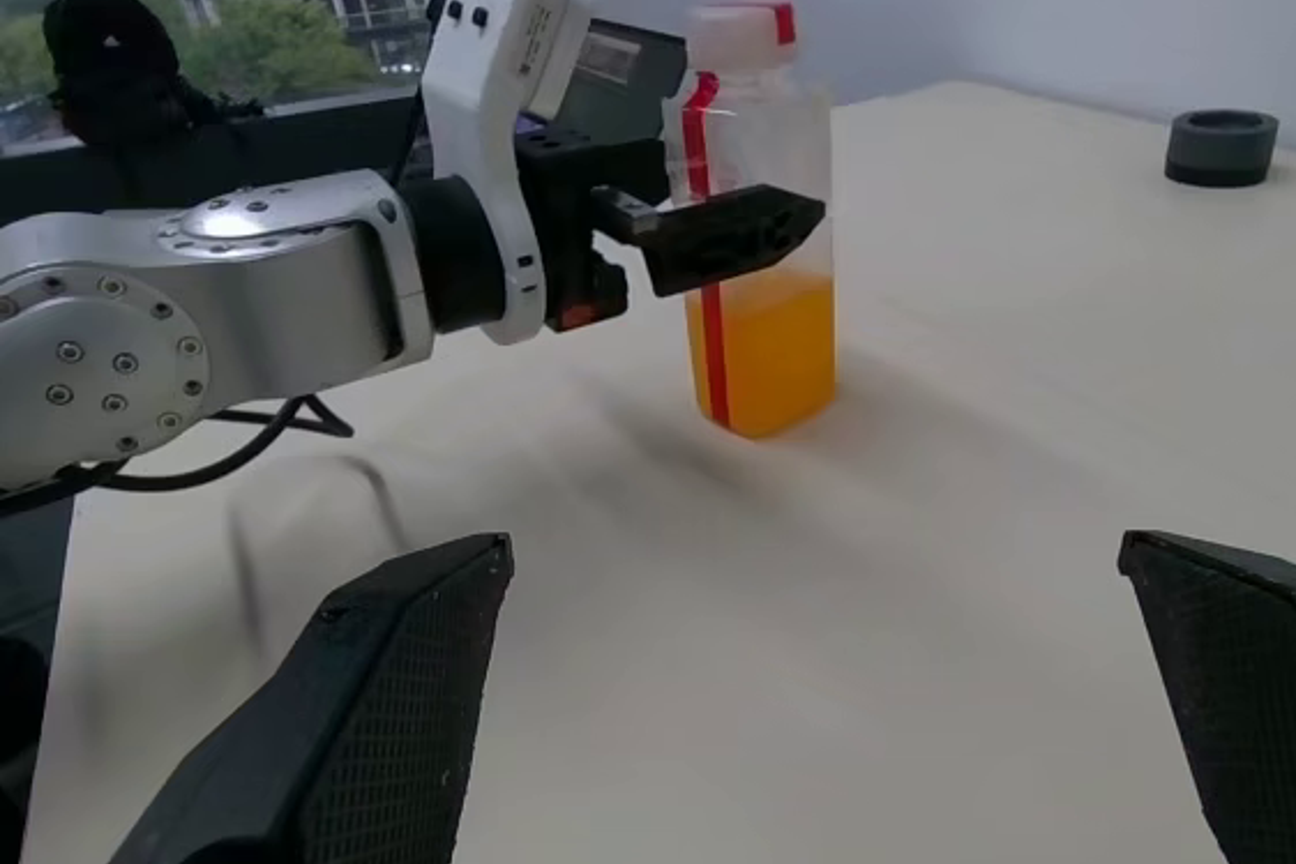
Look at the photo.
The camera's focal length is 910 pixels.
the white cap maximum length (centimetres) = 4
